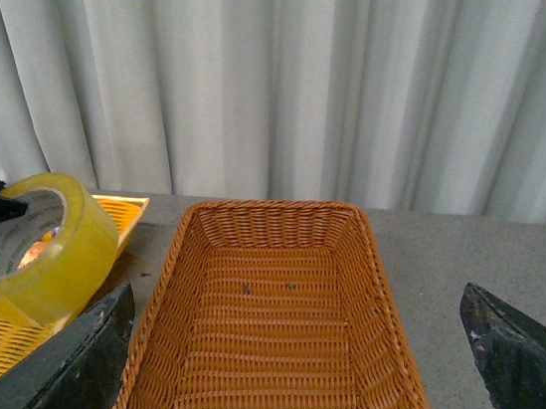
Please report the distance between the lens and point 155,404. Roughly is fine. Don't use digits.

Thirty-two centimetres

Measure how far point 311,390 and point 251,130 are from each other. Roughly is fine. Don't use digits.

Thirty-nine centimetres

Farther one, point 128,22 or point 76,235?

Point 128,22

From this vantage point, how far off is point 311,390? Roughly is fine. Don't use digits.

Thirty-six centimetres

